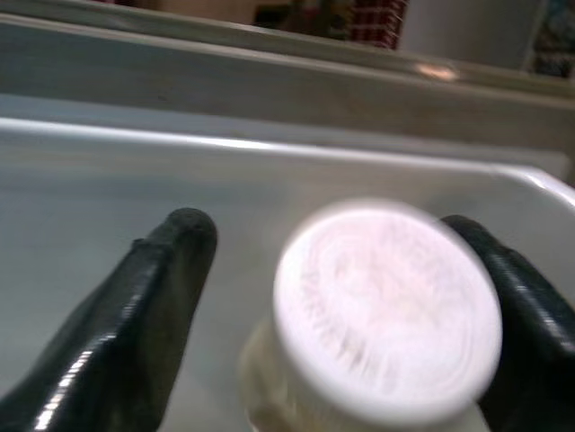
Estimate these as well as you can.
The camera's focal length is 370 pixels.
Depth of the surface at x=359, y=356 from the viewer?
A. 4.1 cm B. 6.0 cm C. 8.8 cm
B.
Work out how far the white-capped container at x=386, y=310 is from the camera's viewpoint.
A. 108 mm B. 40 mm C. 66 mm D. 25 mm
C.
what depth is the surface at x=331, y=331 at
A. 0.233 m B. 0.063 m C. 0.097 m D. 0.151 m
B.
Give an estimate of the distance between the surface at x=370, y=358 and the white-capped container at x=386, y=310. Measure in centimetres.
0.9 cm.
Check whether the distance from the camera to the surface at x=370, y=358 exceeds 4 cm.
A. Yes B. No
A.
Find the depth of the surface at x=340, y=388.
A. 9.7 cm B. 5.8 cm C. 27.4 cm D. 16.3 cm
B.
